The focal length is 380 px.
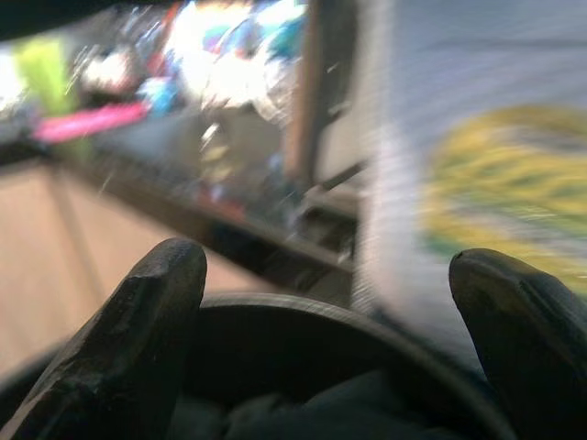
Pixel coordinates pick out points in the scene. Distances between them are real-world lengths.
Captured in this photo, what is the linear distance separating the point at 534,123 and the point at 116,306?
14.5 cm

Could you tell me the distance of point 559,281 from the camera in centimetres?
7.5

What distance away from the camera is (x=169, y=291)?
7.4 cm

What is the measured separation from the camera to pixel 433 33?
148 mm

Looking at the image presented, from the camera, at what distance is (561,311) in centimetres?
6.6

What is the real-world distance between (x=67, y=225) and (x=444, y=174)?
1149mm

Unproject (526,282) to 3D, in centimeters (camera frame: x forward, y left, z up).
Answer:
(7.4, -4.6, -1.3)

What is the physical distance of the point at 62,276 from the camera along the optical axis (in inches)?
43.04

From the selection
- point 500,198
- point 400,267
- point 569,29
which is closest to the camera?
point 569,29

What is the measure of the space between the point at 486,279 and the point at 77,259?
48.63 inches

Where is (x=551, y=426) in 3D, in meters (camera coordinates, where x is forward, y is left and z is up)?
(0.067, -0.046, -0.038)

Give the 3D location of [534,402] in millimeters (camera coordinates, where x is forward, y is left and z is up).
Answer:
(71, -46, -35)

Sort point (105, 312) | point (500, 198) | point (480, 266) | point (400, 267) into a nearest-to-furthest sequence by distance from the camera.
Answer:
point (105, 312), point (480, 266), point (500, 198), point (400, 267)

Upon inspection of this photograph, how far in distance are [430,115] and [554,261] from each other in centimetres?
7.8

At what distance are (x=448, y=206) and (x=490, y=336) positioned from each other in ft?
0.32

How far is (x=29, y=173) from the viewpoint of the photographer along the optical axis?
3.353ft

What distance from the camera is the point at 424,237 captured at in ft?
0.63

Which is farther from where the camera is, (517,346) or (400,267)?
(400,267)

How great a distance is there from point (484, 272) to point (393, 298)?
0.15m

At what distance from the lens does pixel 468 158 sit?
0.514 feet

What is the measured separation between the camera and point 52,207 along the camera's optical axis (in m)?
1.04

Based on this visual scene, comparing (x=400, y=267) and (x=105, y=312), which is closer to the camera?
(x=105, y=312)

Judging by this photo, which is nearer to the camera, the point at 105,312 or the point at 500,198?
the point at 105,312
